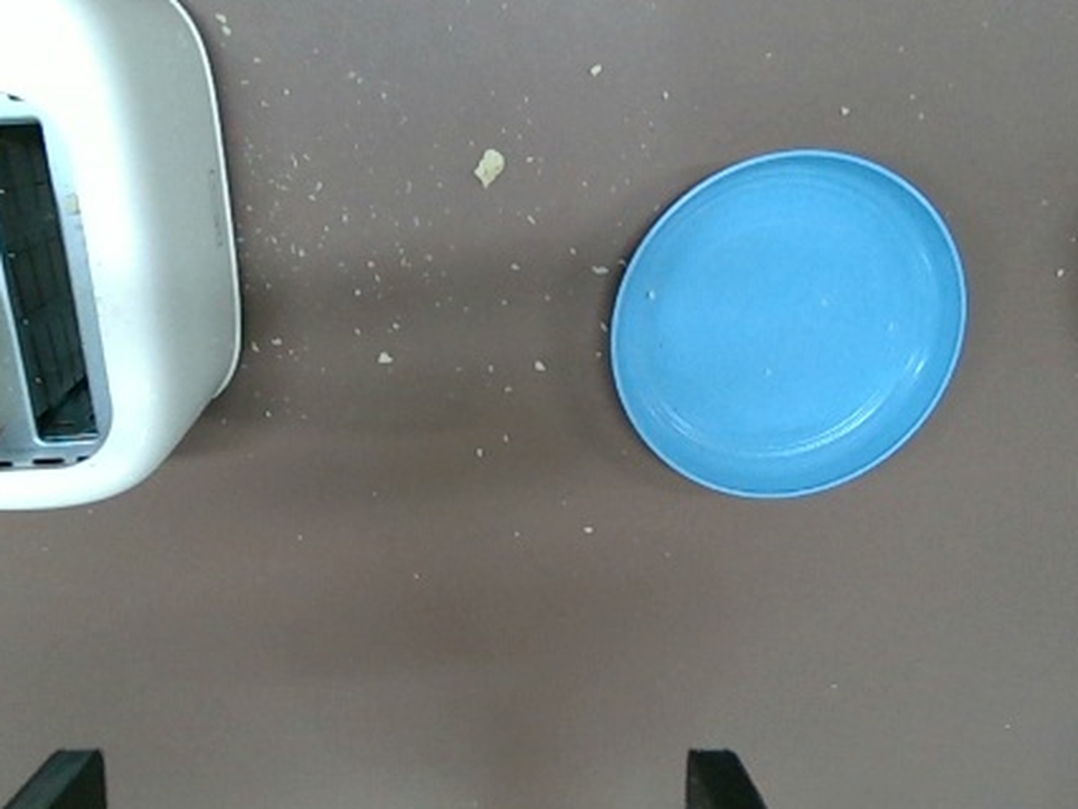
[request] In a list sorted by increasing x-coordinate, would an object exactly at the image centre come before or after the blue plate at [790, 318]?
[reply] Before.
[request] If someone looks at a mirrored copy of this photo, which side, right or left, should they search for the blue plate at [790, 318]?
[reply] Left.
[request] A vertical line starts at the photo's centre and slides sideways. To cross the toaster at [51, 72] before reaching a side edge, which way should it slide, left or right?
[reply] Left.
